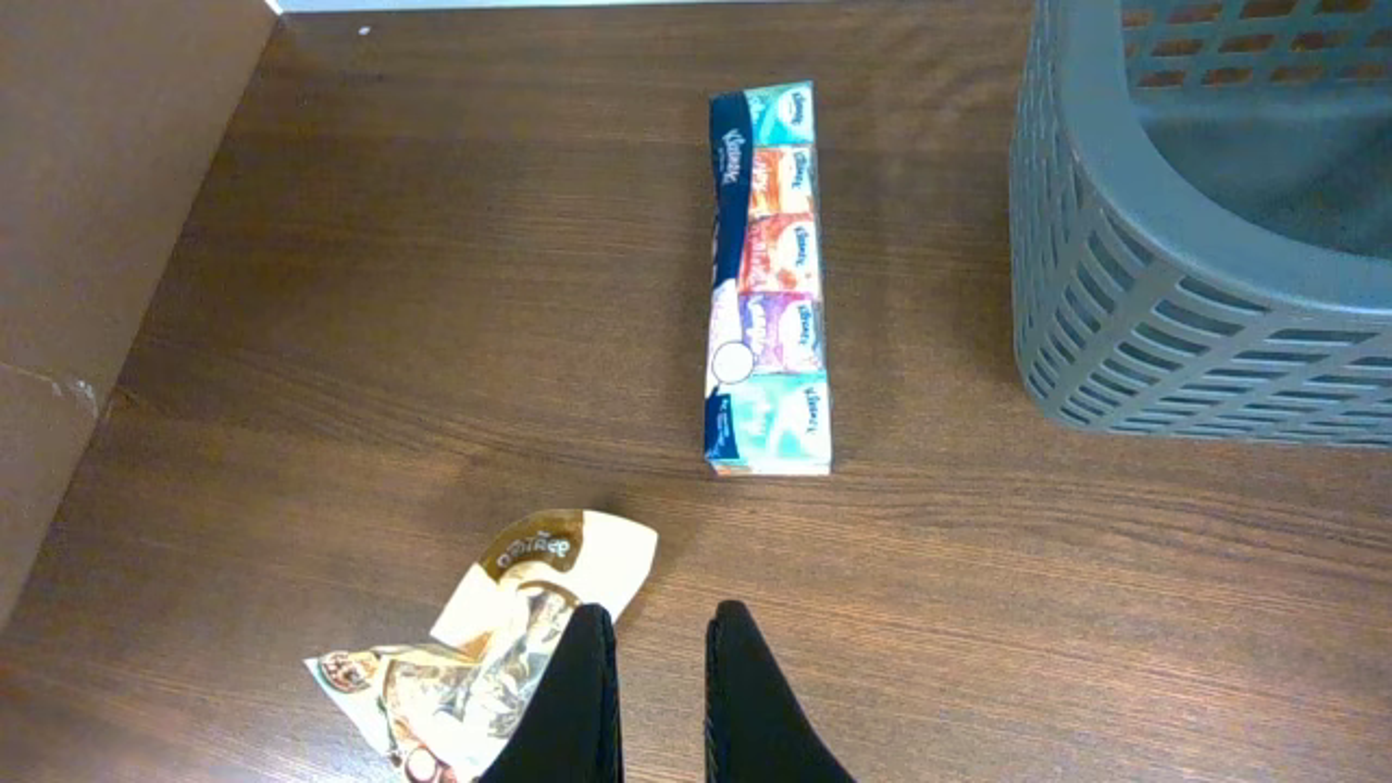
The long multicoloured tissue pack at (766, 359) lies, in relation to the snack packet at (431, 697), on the right side of it in the image.
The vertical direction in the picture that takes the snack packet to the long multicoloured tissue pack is up.
